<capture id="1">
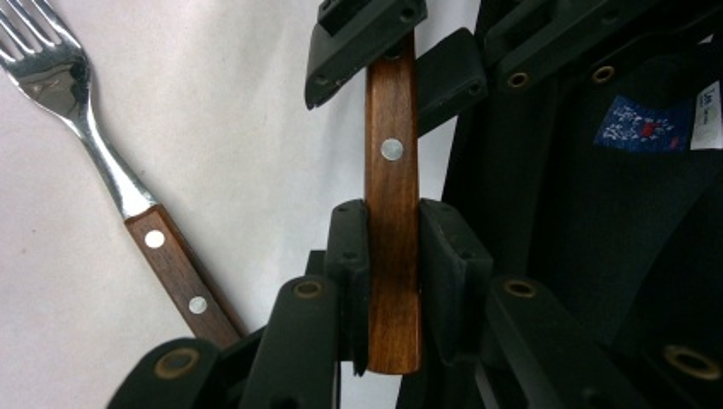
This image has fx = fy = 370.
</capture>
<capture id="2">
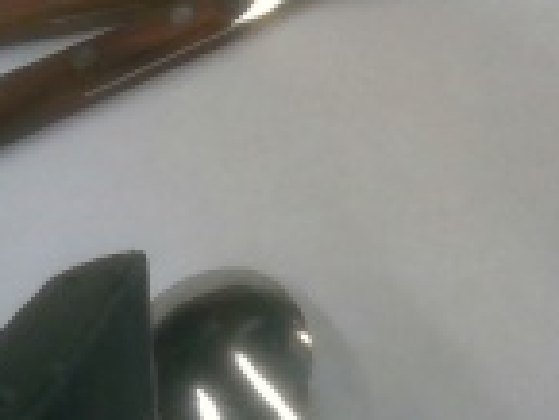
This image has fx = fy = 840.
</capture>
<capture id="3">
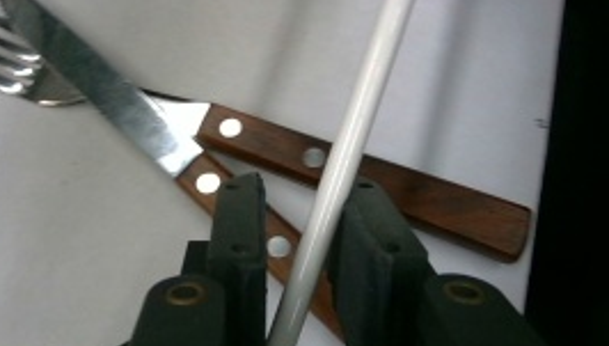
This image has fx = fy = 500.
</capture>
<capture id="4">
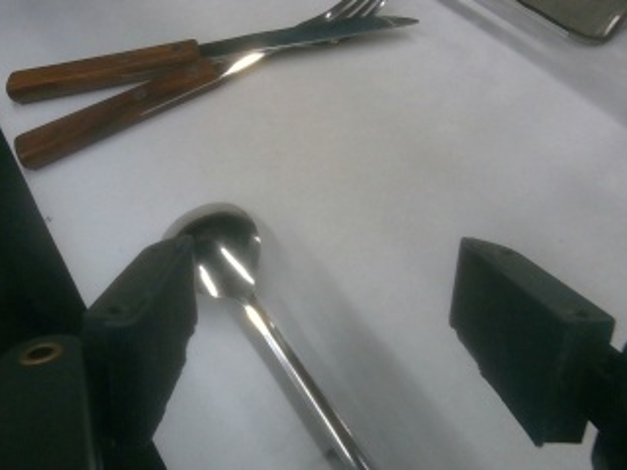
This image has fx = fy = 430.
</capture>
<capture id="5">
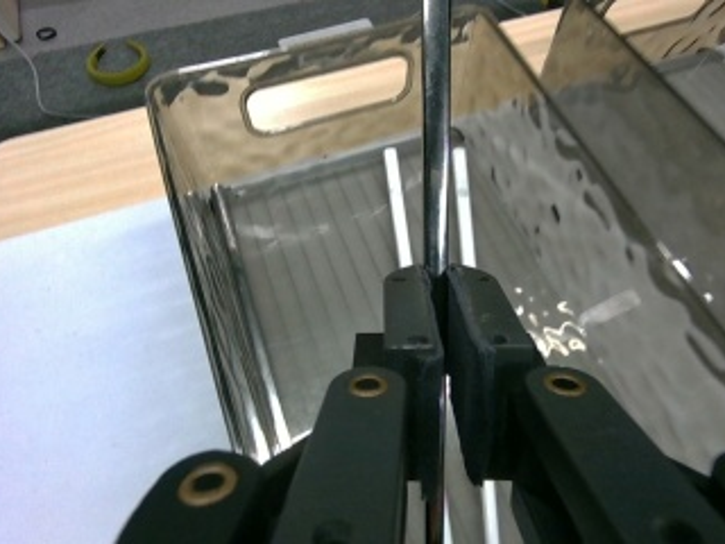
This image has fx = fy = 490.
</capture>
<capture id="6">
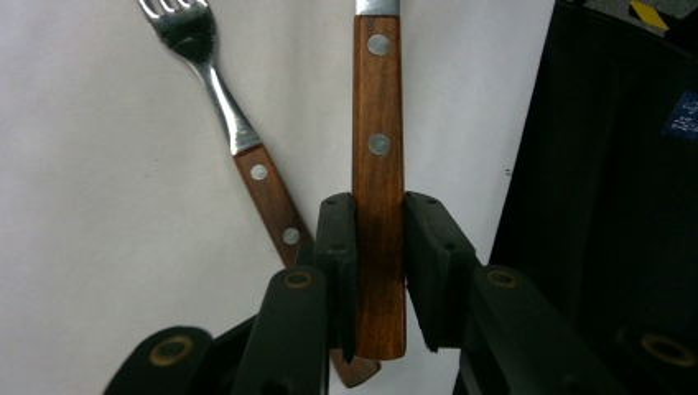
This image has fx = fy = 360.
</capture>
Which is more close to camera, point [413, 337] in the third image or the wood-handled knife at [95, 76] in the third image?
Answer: Point [413, 337] in the third image
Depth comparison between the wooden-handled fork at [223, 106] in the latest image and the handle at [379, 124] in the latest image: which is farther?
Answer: The wooden-handled fork
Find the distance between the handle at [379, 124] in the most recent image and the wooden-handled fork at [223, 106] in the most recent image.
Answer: Approximately 8.1 centimetres
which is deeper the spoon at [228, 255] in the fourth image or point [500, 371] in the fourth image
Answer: The spoon at [228, 255] in the fourth image
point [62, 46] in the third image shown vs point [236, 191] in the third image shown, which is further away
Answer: Point [62, 46] in the third image shown
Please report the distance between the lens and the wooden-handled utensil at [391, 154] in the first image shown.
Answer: Approximately 8.7 centimetres
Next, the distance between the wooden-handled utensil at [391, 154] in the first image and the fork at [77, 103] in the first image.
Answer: Approximately 11.6 centimetres
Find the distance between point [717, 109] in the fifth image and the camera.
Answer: Approximately 29.6 centimetres
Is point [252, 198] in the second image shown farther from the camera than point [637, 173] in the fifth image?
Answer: No
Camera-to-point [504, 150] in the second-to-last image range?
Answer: Approximately 24.6 centimetres
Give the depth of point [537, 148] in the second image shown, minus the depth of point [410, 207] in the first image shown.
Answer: 10.2 centimetres
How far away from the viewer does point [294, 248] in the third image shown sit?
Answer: Approximately 12.4 centimetres
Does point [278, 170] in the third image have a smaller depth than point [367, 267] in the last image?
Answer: No
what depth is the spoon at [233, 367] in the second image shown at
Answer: Approximately 16.0 centimetres
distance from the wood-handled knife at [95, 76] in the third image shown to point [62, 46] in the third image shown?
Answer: Approximately 1.7 centimetres
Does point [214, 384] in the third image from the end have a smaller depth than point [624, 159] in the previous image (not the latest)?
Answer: Yes
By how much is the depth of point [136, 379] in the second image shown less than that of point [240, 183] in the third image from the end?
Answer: 8.8 centimetres
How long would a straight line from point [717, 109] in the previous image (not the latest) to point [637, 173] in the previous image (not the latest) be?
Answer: Approximately 12.3 centimetres
